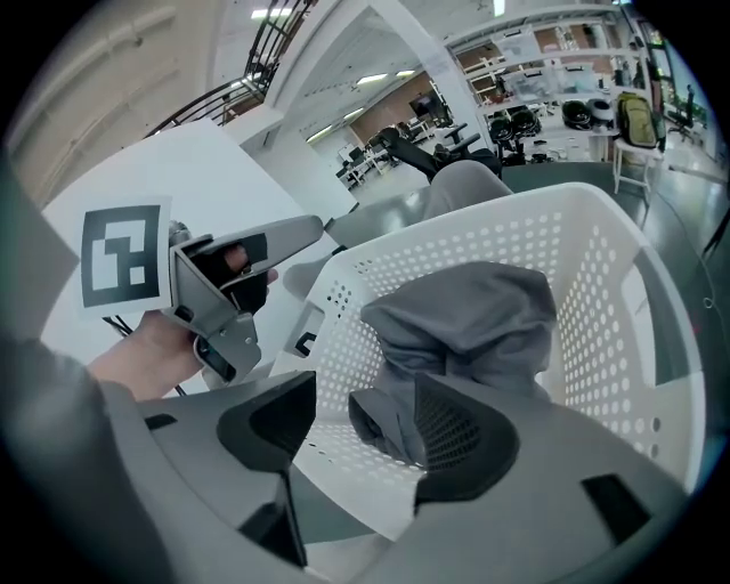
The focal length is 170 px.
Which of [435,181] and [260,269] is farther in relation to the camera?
[435,181]

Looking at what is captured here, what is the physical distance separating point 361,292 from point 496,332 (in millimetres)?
221

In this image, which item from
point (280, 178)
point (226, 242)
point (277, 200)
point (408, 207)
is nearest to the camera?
point (226, 242)

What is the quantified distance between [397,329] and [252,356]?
0.17m

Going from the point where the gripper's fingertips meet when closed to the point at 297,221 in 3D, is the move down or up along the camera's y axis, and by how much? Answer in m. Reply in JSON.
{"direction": "up", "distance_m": 0.107}

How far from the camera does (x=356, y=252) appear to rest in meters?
0.26

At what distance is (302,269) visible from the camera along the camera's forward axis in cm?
117.0

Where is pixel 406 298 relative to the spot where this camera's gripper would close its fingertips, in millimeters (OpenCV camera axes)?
(62, -42, 119)

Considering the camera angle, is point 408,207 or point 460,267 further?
point 408,207

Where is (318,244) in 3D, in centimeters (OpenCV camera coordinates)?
(-36.8, -36.1, 131.8)

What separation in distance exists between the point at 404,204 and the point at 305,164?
2.84m

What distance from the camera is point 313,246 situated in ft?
4.22

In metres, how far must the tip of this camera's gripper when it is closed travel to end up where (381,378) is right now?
0.15

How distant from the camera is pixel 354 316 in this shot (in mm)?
301

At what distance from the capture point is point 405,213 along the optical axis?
2.61m

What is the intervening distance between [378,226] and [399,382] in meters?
2.99

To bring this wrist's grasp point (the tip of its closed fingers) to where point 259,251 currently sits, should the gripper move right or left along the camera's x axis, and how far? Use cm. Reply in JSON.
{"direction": "left", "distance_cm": 6.6}

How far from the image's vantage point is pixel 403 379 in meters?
0.21

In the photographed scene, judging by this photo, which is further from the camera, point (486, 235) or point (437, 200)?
point (437, 200)

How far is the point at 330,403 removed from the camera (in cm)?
23.9

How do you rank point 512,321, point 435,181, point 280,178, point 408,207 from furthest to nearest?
1. point 280,178
2. point 408,207
3. point 435,181
4. point 512,321

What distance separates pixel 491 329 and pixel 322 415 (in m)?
0.26

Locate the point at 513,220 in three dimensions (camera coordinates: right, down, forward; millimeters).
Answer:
(150, -70, 136)

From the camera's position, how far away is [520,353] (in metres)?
0.13

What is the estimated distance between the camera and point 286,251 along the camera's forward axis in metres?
0.12

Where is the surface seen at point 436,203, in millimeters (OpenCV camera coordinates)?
(332, -405, 725)

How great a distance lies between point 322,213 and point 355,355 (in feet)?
14.62
